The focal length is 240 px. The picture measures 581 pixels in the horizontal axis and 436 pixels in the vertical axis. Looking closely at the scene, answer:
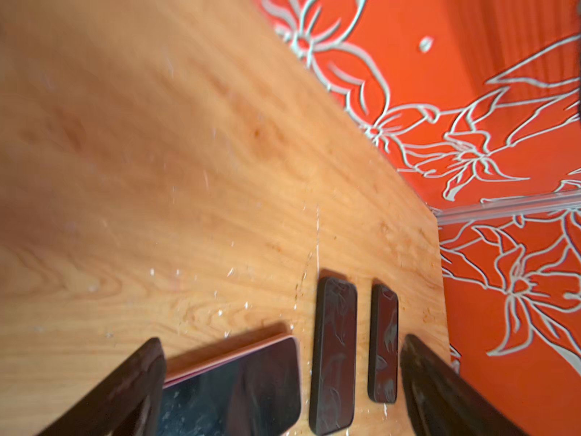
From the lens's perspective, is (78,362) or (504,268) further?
(504,268)

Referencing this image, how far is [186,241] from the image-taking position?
190 mm

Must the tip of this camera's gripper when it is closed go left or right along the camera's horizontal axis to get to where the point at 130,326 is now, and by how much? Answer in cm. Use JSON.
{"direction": "left", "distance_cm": 9.8}

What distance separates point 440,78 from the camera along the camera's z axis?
400mm

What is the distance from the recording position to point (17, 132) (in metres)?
0.127

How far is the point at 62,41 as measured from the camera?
147 mm

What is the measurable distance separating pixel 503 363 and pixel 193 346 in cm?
78.7

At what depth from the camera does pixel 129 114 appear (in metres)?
0.171

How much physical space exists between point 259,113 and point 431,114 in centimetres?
36.4

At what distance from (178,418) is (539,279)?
2.748ft

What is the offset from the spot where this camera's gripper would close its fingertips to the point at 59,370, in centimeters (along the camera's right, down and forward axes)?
(-12.0, 2.9, 3.3)

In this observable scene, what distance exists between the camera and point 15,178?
125 millimetres

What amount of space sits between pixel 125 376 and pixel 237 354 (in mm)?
129

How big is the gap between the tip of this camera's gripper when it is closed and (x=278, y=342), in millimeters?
146

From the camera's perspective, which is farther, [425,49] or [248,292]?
[425,49]

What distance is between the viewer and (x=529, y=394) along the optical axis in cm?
59.9

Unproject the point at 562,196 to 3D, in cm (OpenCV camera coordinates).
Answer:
(67.3, -5.0, 64.2)

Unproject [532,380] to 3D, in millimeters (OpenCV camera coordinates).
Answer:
(552, 347, 602)

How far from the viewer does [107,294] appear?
148 millimetres

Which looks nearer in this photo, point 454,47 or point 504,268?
point 454,47

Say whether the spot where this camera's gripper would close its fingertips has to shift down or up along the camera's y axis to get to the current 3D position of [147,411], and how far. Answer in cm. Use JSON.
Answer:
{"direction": "down", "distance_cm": 1.9}

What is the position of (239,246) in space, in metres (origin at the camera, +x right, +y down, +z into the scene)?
(-0.048, 0.024, 0.226)

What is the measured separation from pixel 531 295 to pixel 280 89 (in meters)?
0.767

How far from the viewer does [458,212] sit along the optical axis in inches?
30.68

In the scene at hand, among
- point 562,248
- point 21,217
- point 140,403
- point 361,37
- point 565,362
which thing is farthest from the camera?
point 562,248

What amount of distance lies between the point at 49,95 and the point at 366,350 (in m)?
0.417

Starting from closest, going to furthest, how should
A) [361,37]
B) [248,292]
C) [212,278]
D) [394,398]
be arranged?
1. [212,278]
2. [248,292]
3. [361,37]
4. [394,398]
